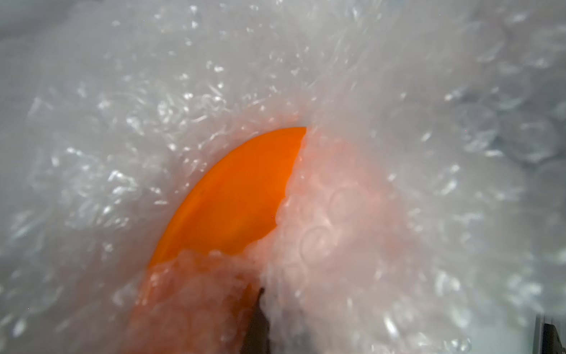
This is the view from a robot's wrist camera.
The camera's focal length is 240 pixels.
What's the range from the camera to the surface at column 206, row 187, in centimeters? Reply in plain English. From where the picture was taken, the surface at column 206, row 187 is about 9.4 cm away.
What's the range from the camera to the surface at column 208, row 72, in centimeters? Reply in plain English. From where the picture was taken, the surface at column 208, row 72 is about 9.1 cm away.
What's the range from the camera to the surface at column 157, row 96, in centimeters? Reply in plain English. From where the picture was taken, the surface at column 157, row 96 is about 8.1 cm away.
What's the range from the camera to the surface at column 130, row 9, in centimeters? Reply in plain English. From where the picture was taken, the surface at column 130, row 9 is about 7.8 cm away.
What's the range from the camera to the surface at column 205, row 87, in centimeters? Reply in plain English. From where the picture was taken, the surface at column 205, row 87 is about 9.0 cm away.
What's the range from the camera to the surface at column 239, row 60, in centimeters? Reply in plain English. From where the picture was taken, the surface at column 239, row 60 is about 9.8 cm away.
